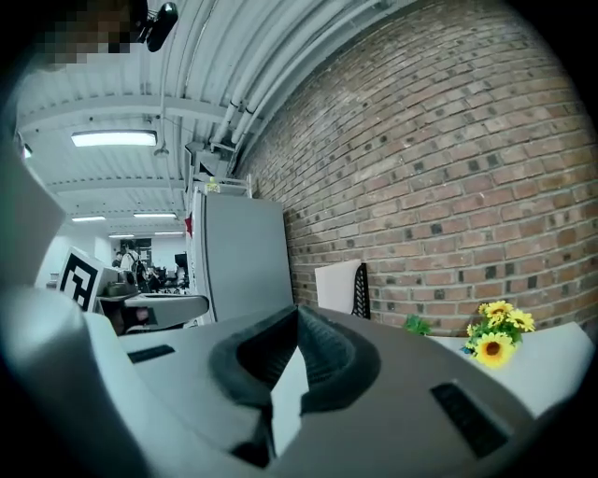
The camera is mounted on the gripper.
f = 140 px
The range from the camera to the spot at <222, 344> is 49 mm.
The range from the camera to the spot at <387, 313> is 506 mm.
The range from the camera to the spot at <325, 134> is 710 mm.
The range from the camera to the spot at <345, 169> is 641 mm.
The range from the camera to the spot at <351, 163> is 612 mm.
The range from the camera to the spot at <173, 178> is 2142 mm.
